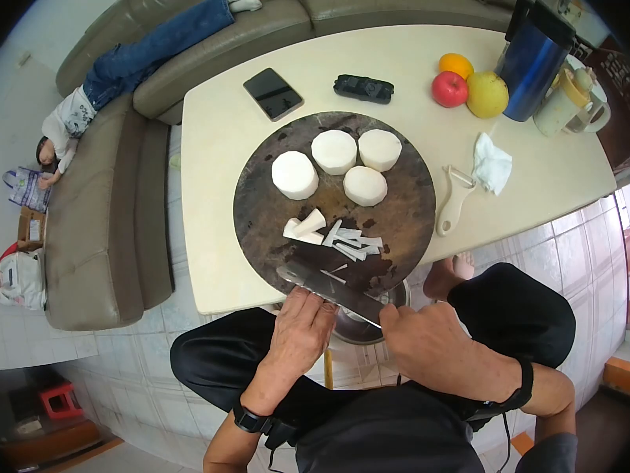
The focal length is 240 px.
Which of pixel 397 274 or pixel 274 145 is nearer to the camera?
pixel 397 274

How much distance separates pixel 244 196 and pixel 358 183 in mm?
182

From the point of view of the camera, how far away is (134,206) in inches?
30.84

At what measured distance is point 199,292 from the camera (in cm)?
41.0

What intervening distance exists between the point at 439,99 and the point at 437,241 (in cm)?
27.3

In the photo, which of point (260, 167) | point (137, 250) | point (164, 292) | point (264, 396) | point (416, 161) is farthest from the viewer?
point (164, 292)

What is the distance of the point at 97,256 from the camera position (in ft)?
1.824

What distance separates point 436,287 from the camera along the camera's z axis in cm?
55.5

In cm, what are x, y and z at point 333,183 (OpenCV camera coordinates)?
(2.7, -7.9, 35.4)

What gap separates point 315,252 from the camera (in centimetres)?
34.0

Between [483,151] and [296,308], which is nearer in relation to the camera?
[296,308]

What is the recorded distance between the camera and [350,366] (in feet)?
2.449

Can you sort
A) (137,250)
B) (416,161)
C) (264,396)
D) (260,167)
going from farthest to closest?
1. (137,250)
2. (260,167)
3. (416,161)
4. (264,396)

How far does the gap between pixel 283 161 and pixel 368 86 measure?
0.814 ft

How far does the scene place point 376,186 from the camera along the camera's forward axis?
0.312 metres

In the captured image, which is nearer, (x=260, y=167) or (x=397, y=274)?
(x=397, y=274)

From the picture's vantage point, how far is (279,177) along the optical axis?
32.8 centimetres

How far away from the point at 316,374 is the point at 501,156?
2.704ft

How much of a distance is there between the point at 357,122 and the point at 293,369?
14.97 inches

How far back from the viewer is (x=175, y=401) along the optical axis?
0.854 m

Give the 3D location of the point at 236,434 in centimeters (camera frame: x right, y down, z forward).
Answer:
(-10.9, 27.4, 24.0)

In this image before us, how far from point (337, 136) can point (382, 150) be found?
0.067 m

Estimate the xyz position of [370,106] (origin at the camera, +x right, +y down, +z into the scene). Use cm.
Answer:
(10.5, -24.8, 40.7)
